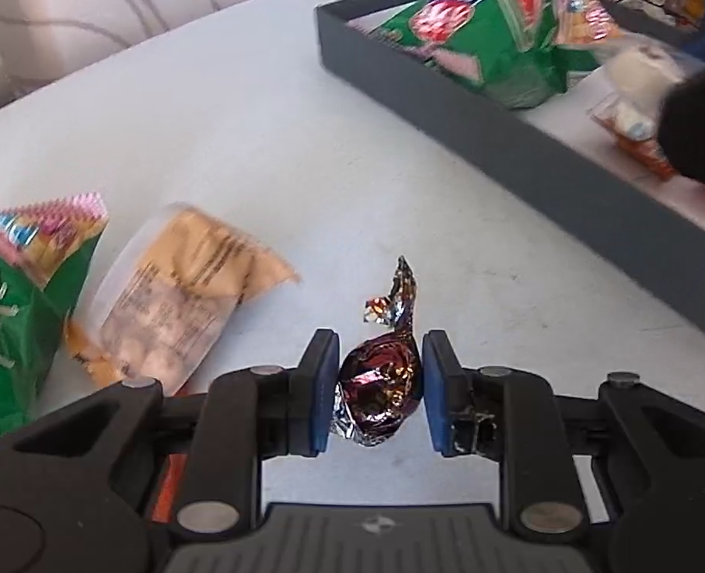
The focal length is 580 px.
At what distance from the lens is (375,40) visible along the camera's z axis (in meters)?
0.285

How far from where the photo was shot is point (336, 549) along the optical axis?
5.7 cm

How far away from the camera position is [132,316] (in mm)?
178

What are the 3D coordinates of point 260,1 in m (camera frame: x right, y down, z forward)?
(-0.083, -0.243, 0.457)

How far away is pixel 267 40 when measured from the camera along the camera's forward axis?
0.396 m

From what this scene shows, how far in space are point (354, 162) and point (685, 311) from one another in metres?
0.171

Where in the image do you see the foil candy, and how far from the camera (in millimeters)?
[378,388], 149 millimeters

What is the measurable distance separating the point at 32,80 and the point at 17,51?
1.34 inches

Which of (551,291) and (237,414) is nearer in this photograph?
(237,414)

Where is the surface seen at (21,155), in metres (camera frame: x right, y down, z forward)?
(-0.210, -0.076, 0.318)

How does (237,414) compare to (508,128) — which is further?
(508,128)

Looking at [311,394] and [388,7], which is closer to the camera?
[311,394]

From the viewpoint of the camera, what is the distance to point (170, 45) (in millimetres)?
409

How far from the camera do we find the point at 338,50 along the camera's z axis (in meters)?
0.326

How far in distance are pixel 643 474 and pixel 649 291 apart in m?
0.169

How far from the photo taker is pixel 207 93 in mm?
348

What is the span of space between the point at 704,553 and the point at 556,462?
0.026 meters

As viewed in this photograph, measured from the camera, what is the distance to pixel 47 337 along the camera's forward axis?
0.192m
